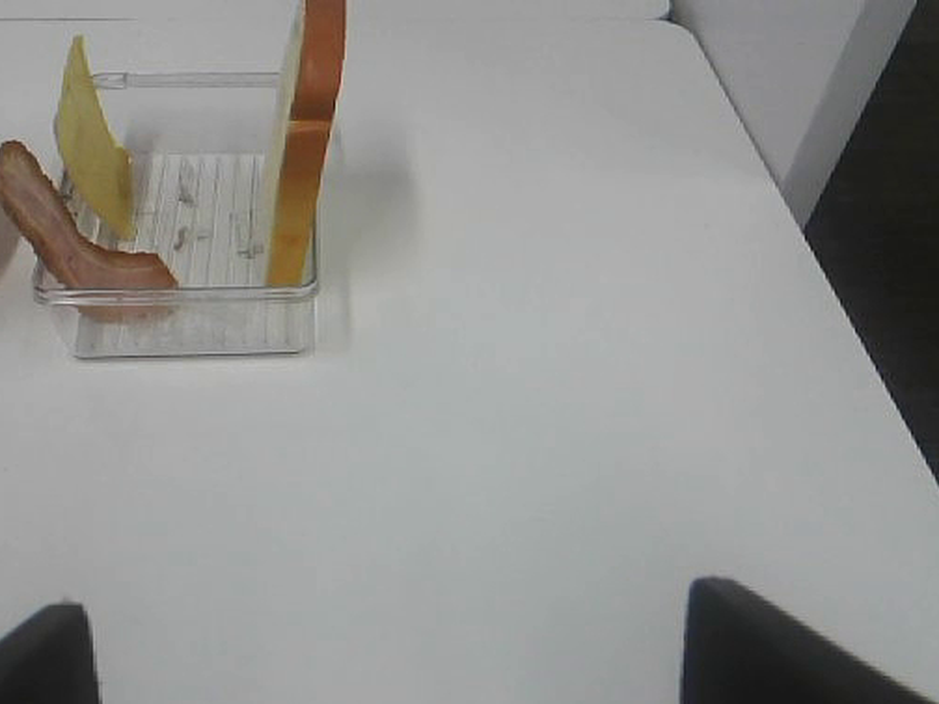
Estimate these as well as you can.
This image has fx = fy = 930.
Operator: Is the bacon strip found on the right side of the jaws from the camera's view?
A: No
B: Yes
Robot: A
Operator: Report the distance the bacon strip lies ahead of the fingertips along the gripper's heading.
A: 25.0 inches
B: 7.4 inches
C: 45.9 inches
D: 13.6 inches
Robot: D
